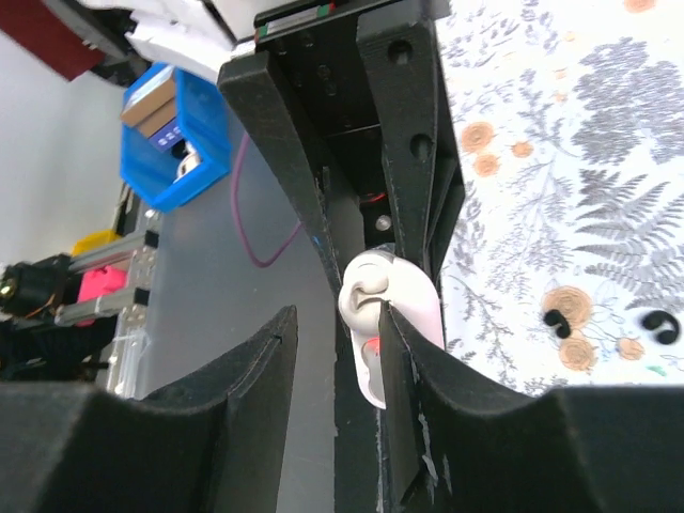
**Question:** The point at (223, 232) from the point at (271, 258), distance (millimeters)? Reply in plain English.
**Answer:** It's about 135 mm.

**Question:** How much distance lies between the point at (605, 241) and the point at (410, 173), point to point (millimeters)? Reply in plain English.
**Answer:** Roughly 308 mm in a straight line.

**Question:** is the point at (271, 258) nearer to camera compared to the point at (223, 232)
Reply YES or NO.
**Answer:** YES

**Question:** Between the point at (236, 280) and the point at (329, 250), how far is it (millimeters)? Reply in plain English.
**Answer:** approx 470 mm

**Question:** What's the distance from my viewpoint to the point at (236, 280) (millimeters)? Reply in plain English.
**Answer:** Estimated at 618 mm.

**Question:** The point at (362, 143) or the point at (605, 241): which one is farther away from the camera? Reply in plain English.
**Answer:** The point at (605, 241) is more distant.

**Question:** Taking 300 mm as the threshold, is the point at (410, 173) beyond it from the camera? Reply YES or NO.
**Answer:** NO

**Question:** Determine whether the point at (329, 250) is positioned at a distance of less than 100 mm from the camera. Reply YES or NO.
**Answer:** NO

